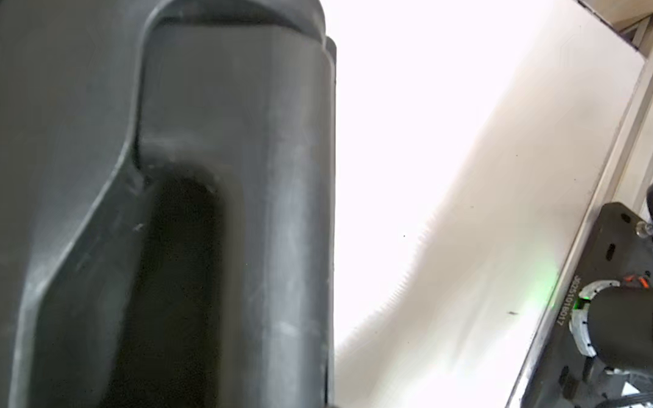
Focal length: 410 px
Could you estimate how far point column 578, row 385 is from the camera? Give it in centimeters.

37.3 centimeters, roughly.

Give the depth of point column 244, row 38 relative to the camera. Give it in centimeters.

7.0 centimeters or so.

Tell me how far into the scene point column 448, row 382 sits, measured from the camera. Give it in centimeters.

The depth is 34.4 centimeters.

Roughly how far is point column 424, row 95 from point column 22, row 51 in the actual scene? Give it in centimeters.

34.3 centimeters or so.

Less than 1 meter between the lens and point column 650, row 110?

Yep.

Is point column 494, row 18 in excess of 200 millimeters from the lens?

Yep.

